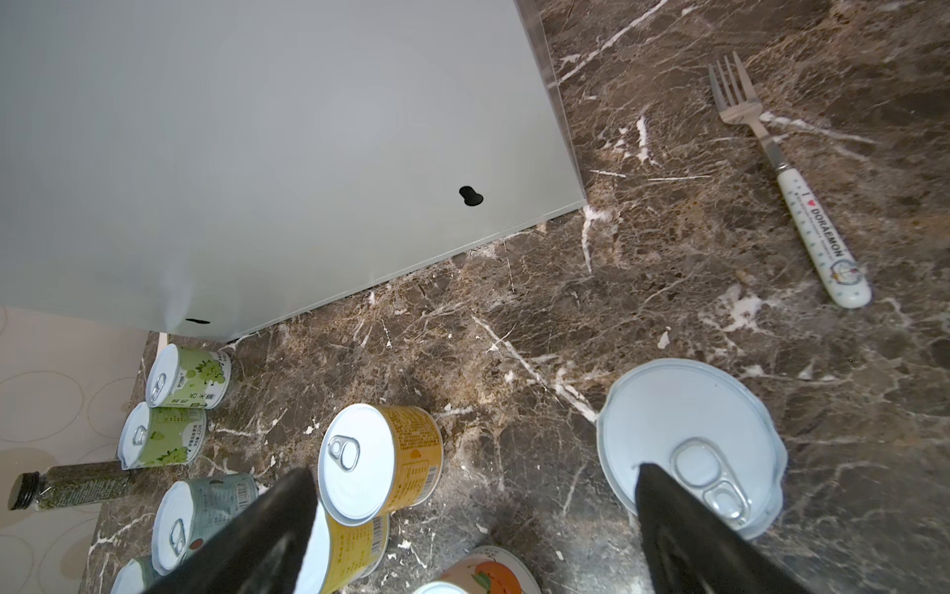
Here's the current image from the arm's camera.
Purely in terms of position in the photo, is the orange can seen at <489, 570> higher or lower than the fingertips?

Lower

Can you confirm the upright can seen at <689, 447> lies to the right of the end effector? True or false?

True

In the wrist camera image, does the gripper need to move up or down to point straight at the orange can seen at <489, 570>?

Down

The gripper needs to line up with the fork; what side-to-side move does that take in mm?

192 millimetres right

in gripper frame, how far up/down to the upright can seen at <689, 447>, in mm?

40 millimetres down

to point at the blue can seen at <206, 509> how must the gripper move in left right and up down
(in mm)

261 millimetres left / 237 millimetres down

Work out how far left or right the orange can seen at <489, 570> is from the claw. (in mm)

11 millimetres right

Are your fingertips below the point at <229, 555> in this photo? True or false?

False

